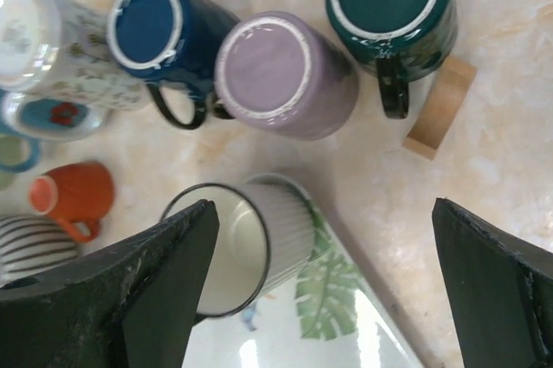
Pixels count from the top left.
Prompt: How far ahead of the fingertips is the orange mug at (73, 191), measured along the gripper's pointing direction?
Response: 5.3 in along the approach axis.

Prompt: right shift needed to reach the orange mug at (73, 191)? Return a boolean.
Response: false

